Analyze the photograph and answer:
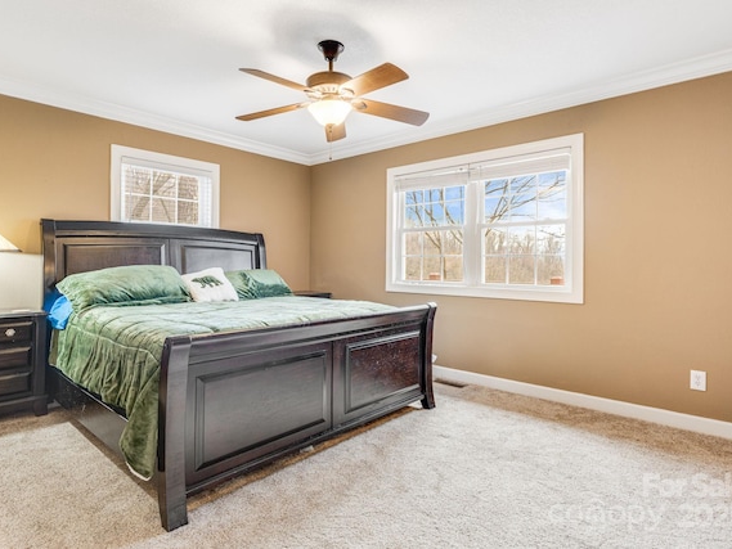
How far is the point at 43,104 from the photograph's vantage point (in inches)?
136

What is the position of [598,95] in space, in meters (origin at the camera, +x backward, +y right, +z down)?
(-3.33, 1.79, -1.38)

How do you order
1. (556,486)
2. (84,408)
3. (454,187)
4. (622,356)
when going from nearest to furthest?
(556,486), (84,408), (622,356), (454,187)

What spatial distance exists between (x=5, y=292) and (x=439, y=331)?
146 inches

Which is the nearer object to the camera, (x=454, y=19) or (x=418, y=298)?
(x=454, y=19)

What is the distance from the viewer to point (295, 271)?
17.8ft

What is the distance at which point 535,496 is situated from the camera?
6.81ft

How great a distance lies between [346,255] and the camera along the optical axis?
5163 mm

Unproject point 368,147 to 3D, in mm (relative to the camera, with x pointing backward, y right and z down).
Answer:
(-4832, 28, -1423)

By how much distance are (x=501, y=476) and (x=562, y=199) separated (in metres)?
2.39

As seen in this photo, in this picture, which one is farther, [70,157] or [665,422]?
[70,157]

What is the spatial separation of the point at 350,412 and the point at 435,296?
197 cm

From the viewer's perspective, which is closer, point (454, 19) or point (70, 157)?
point (454, 19)

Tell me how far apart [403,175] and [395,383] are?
241 cm

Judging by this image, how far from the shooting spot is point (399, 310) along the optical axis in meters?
2.99

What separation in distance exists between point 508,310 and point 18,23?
3.98m

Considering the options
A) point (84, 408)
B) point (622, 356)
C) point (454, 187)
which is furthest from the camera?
point (454, 187)

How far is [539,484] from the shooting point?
220 centimetres

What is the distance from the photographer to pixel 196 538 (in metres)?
1.74

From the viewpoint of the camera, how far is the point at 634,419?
314cm

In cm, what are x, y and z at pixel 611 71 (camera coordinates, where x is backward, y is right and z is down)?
(-307, 174, -144)

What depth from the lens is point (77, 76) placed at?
319cm

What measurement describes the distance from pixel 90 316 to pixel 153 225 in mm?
1519
